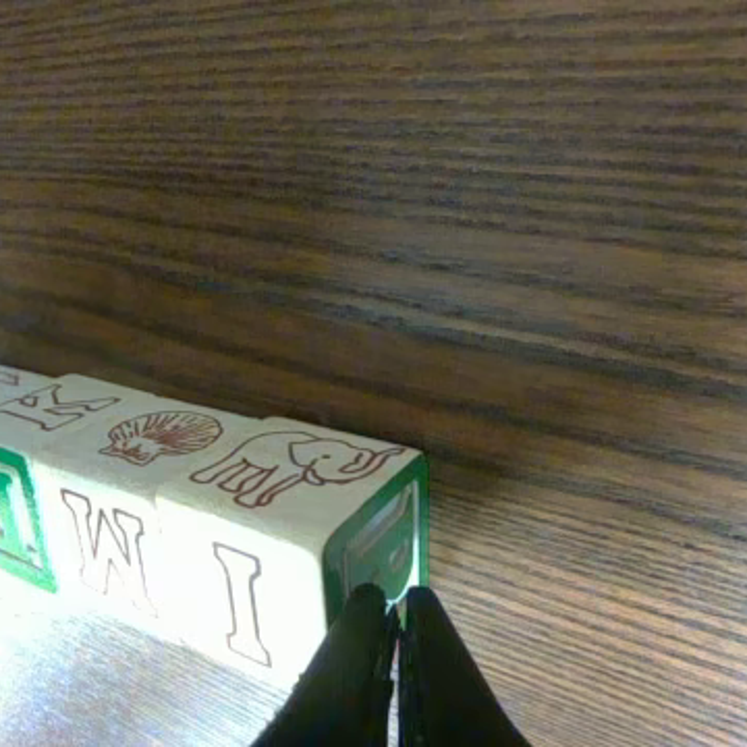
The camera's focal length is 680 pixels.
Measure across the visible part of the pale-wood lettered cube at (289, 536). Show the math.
True size ≈ 4.4 cm
Opposite edges: (180, 619), (407, 448)
Apparent size = √((407 - 180)² + (619 - 448)²) = 284 px
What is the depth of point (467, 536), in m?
0.111
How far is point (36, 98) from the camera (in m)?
0.130
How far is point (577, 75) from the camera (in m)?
0.081
